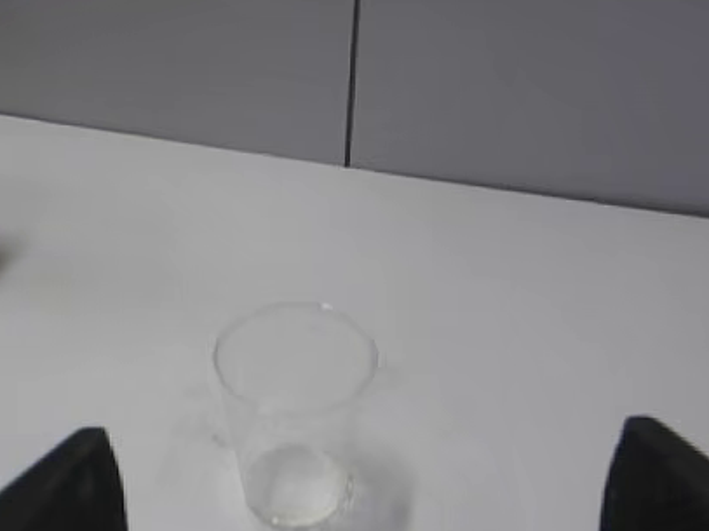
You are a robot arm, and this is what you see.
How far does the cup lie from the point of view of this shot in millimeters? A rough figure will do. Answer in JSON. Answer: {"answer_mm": 444}
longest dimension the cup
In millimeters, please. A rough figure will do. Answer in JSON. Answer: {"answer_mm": 108}
